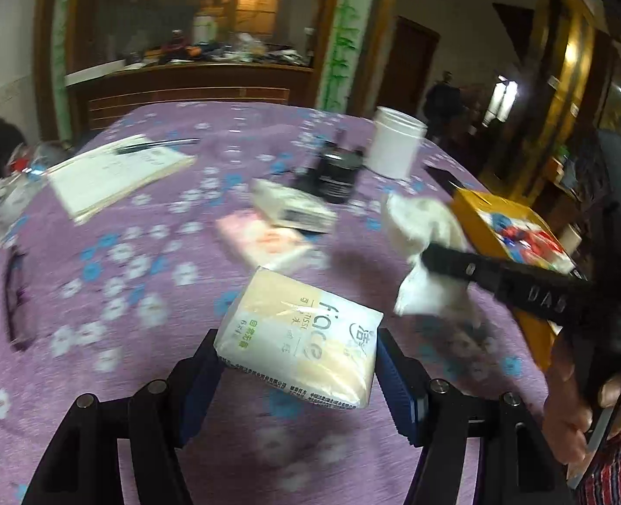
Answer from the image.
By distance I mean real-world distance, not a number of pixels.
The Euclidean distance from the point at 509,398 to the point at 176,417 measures 10 centimetres.
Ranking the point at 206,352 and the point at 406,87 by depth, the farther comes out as the point at 406,87.
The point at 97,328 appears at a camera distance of 15 centimetres.
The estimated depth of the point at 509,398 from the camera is 6 centimetres.
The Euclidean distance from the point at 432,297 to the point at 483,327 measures 14 centimetres.
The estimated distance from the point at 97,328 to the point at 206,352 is 13 centimetres.
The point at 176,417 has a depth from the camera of 6 centimetres.
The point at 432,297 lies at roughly 14 centimetres from the camera.
